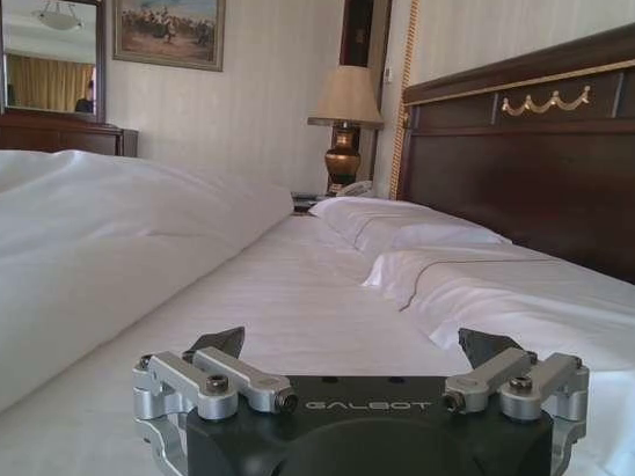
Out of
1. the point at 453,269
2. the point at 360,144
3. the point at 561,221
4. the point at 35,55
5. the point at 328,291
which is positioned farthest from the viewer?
the point at 35,55

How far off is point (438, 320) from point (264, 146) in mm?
3181

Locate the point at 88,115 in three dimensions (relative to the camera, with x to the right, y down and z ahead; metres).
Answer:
(-1.713, -0.923, 3.421)

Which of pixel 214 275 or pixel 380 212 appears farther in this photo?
pixel 380 212

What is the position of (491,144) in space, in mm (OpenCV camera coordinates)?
(565, -305, 1447)

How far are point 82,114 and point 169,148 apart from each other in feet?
2.157

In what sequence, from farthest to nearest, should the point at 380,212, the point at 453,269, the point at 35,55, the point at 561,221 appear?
the point at 35,55 > the point at 380,212 > the point at 561,221 > the point at 453,269

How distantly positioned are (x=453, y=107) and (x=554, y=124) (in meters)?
0.576

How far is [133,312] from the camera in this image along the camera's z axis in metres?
0.704

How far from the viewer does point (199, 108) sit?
359.8 cm

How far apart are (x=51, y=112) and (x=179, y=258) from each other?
3.192 metres

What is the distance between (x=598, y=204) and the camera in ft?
3.347

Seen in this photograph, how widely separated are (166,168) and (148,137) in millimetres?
2852

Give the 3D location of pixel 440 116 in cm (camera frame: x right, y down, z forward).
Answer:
(49.1, -48.4, 178.3)

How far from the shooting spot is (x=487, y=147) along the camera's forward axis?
1.470 metres

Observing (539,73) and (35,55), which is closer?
(539,73)

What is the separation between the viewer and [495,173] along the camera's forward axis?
1.423m

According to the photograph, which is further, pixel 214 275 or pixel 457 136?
pixel 457 136

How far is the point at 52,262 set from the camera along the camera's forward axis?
0.608m

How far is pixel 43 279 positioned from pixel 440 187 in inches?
58.80

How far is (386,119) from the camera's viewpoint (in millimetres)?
2528

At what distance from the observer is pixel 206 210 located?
99.6 cm

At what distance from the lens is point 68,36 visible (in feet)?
10.763
